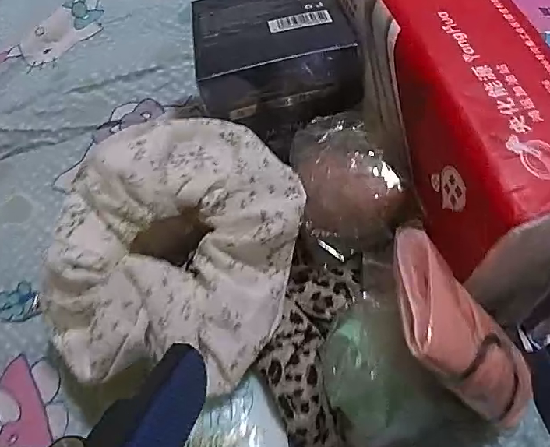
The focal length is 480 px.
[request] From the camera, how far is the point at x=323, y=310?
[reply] 19.5 centimetres
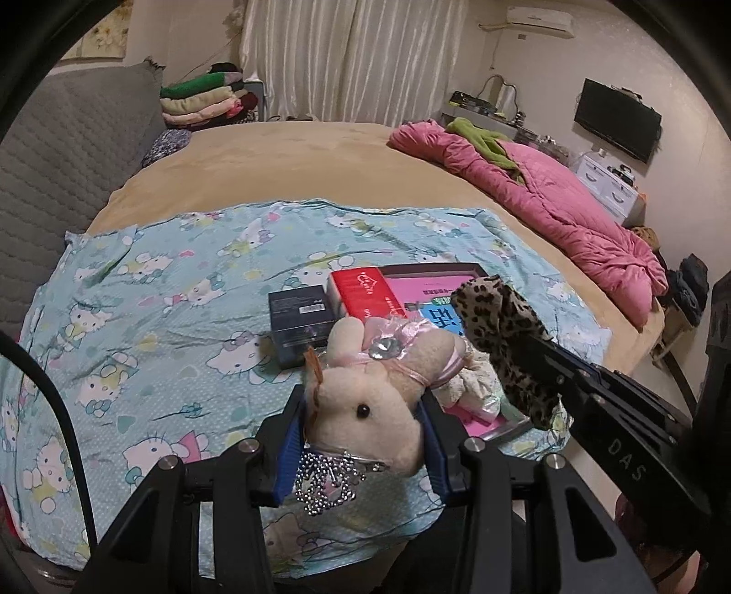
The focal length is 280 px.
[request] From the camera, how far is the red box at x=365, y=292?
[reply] 33.3 centimetres
